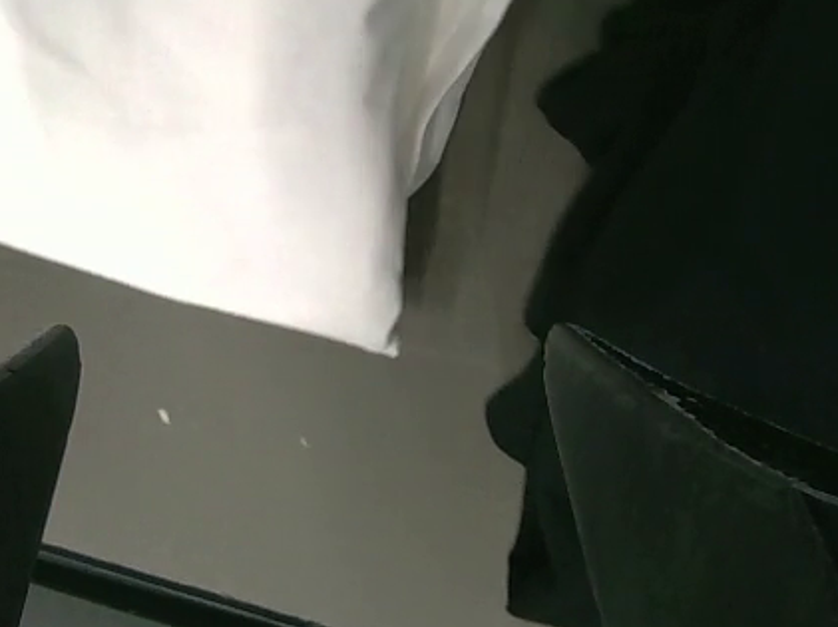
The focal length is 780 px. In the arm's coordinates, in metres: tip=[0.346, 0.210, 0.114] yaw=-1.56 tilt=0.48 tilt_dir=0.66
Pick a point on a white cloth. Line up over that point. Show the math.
White cloth: pixel (142, 16)
Where the gripper would land: (385, 202)
Error right in the image ≈ -0.065 m
Error up in the image ≈ 0.043 m
Image right, in the arm's axes = (cos(yaw), sin(yaw)) = (cos(-1.56), sin(-1.56)) = (0.011, -1.000)
Image up, in the arm's axes = (-sin(yaw), cos(yaw)) = (1.000, 0.011)
Move = error right × image right + error up × image up = -0.065 × (0.011, -1.000) + 0.043 × (1.000, 0.011) = (0.042, 0.065) m
New position = tip + move = (0.346, 0.210) + (0.042, 0.065) = (0.388, 0.275) m
Length of the move = √(0.042² + 0.065²) = 0.077 m
Already lined up (within 0.02 m)? 0.077 ≥ 0.02, so no
